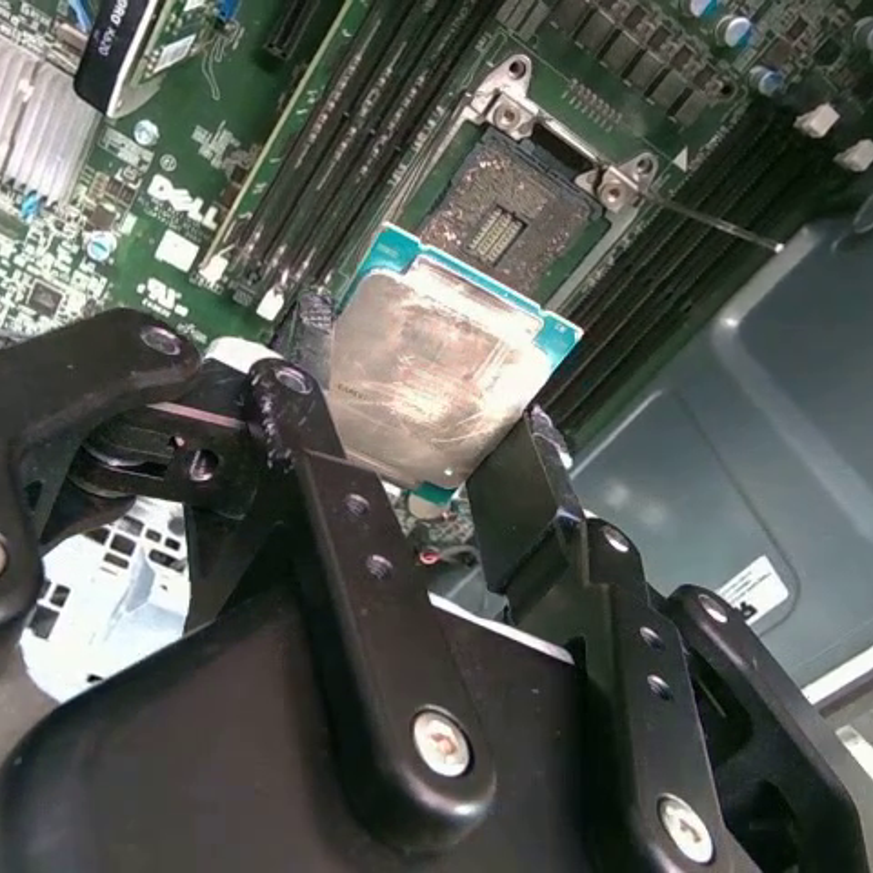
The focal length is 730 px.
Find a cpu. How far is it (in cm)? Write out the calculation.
Position in the image: (417, 364)
Endpoints: (334, 323), (512, 425)
Size in the image = sqrt((512 - 334)^2 + (425 - 323)^2) = 205 px
Actual size: about 4.2 cm
Depth = focal length * actual size / size in the image = 730 * 4.2 / 205 = 15.0 cm
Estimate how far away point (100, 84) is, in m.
0.172
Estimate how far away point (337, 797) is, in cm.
6.1
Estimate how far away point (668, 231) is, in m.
0.259
